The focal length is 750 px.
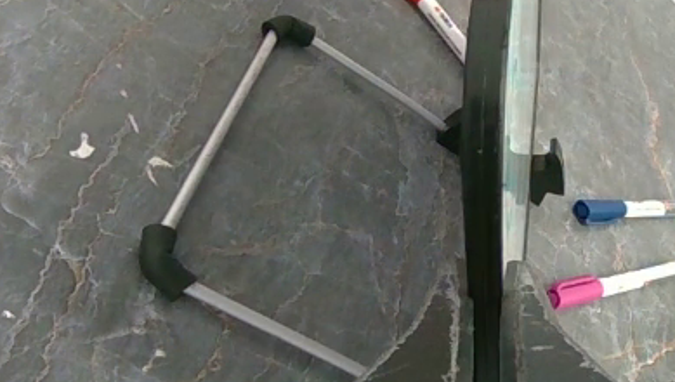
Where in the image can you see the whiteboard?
(504, 79)

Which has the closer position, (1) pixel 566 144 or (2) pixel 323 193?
(2) pixel 323 193

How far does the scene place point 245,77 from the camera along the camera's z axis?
1.088 ft

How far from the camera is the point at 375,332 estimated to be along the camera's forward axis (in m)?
0.296

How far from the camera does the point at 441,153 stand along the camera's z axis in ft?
1.237

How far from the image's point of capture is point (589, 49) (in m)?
0.541

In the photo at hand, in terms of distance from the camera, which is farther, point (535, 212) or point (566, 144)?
point (566, 144)

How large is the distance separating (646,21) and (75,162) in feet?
1.761

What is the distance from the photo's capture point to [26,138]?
0.268 metres

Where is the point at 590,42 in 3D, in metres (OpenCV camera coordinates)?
(0.192, -0.114, 0.549)

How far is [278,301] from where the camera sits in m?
0.282

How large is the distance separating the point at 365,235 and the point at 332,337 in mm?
53

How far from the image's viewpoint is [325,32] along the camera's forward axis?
1.246ft

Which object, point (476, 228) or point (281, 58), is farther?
point (281, 58)

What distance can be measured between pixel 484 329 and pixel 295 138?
232 millimetres

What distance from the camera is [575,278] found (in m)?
0.368

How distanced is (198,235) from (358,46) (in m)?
0.151

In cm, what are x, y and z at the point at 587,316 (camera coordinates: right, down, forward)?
(12.7, 6.5, 37.0)
